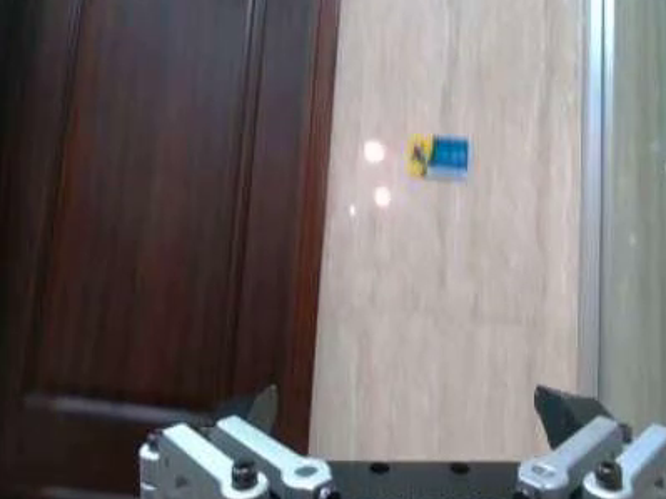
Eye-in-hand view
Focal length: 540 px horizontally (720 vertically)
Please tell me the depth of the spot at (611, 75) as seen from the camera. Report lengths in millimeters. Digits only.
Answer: 993
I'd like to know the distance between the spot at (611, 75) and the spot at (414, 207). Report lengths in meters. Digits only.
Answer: 0.426
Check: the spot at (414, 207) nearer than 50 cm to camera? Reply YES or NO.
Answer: NO
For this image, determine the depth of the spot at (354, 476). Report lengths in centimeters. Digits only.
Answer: 13.6
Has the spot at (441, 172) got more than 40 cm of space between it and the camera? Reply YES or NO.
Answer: YES
